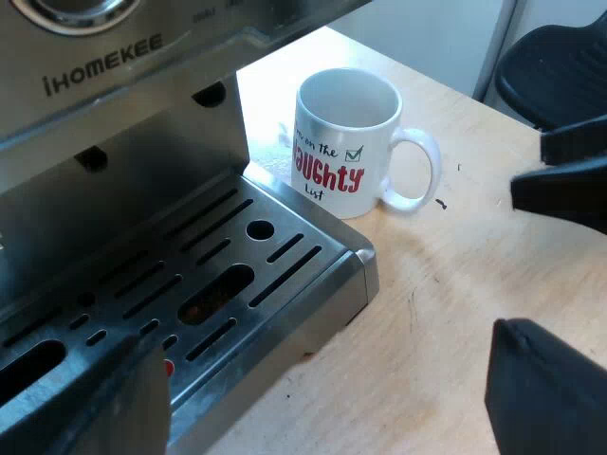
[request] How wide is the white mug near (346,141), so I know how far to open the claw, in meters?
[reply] Somewhere near 0.110 m.
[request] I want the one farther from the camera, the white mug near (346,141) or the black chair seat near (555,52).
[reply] The black chair seat is the more distant one.
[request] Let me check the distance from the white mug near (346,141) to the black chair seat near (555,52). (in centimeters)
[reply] That's roughly 80.6 cm.
